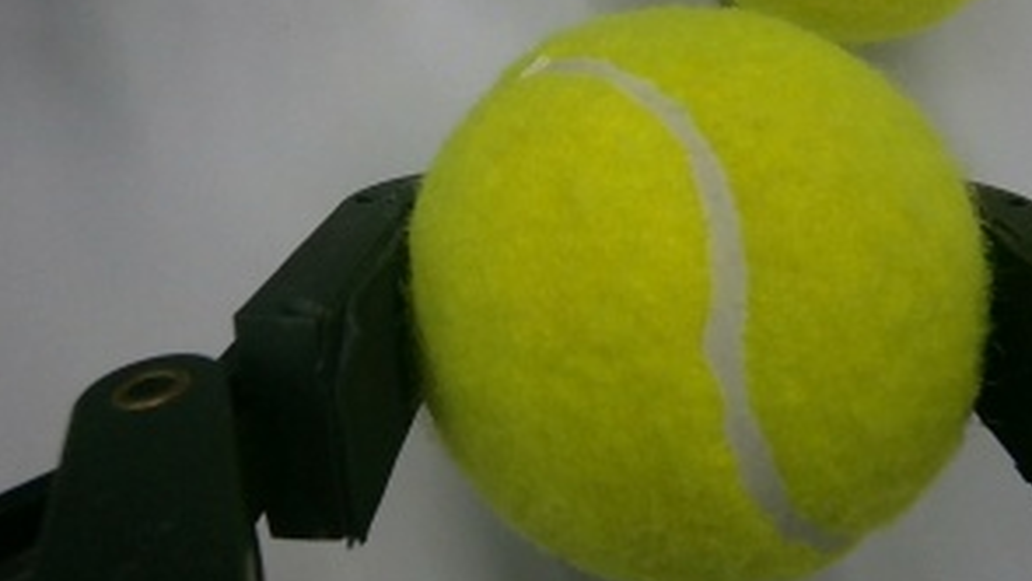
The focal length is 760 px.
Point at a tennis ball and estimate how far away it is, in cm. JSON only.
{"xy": [697, 260], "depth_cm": 6.5}
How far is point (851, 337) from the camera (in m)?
0.07
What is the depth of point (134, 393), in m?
0.06
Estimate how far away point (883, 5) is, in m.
0.13
